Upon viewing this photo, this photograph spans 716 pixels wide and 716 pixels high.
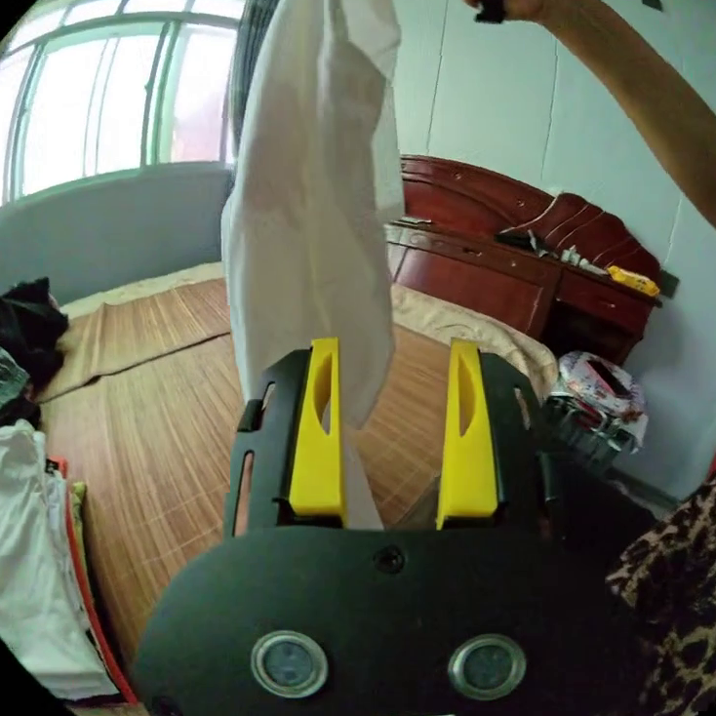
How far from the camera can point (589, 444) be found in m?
0.717

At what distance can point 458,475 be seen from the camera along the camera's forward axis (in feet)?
0.219

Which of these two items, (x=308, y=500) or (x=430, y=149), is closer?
(x=308, y=500)

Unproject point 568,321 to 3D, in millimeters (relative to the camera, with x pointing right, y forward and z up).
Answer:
(873, 922, 147)

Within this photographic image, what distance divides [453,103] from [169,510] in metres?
1.933

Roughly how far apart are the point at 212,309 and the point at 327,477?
1.257 meters

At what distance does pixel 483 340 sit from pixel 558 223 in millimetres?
666

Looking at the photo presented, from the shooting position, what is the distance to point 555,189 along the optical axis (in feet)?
2.909

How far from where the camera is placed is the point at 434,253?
1203 millimetres

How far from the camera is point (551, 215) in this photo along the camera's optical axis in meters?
0.912

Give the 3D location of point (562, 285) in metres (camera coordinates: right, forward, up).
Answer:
(0.793, 0.855, 0.281)

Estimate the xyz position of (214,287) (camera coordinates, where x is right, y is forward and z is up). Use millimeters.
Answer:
(-808, 1392, 380)

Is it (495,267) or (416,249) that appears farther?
(416,249)

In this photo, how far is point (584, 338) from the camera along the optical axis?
36.55 inches

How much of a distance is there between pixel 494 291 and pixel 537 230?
14.74 inches

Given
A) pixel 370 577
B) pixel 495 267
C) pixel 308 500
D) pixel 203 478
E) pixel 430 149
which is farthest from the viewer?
pixel 430 149

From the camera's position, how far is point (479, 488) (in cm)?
6.3

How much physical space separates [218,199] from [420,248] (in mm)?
2144

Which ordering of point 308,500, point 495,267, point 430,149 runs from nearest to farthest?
1. point 308,500
2. point 495,267
3. point 430,149

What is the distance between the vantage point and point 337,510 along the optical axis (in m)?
0.064

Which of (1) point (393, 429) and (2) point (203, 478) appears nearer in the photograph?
(2) point (203, 478)

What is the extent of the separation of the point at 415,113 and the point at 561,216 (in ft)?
3.386

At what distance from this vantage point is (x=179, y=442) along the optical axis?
53.2cm
